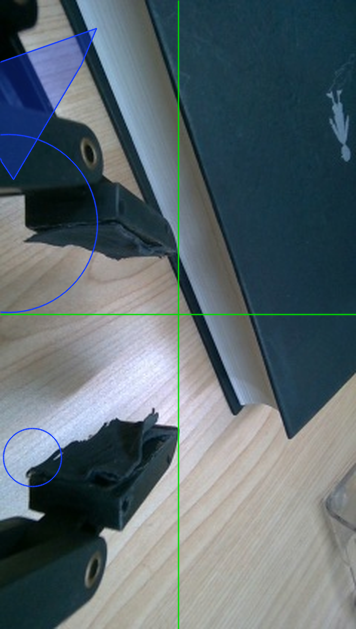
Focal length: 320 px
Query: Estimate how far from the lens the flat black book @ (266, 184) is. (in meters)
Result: 0.112
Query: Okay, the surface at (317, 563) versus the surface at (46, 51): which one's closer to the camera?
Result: surface at (46, 51)
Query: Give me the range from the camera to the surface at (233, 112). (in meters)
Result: 0.102
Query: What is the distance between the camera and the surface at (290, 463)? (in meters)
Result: 0.189
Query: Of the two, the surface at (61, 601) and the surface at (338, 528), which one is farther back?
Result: surface at (338, 528)
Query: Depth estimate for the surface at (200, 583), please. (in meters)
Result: 0.159
